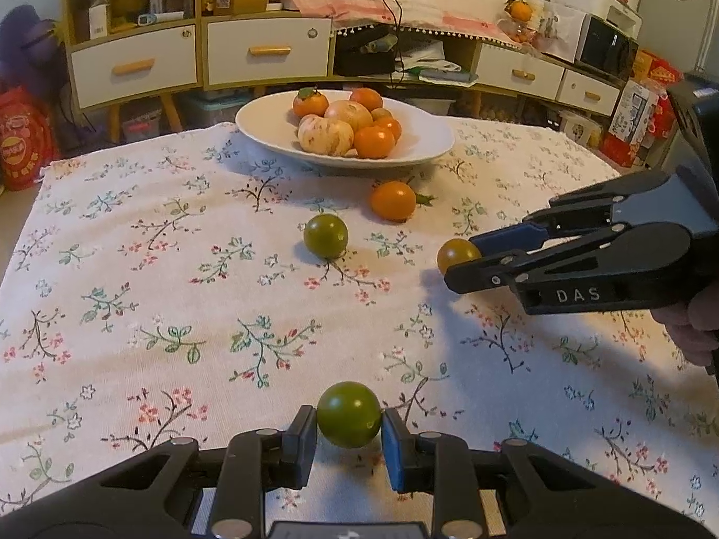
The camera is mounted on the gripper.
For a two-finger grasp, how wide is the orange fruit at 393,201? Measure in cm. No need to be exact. Approximately 4 centimetres
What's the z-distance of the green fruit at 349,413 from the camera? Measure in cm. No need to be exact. Approximately 14 centimetres
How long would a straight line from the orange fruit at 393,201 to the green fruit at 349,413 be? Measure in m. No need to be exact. Approximately 0.19 metres
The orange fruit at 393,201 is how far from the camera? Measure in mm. Approximately 285 millimetres
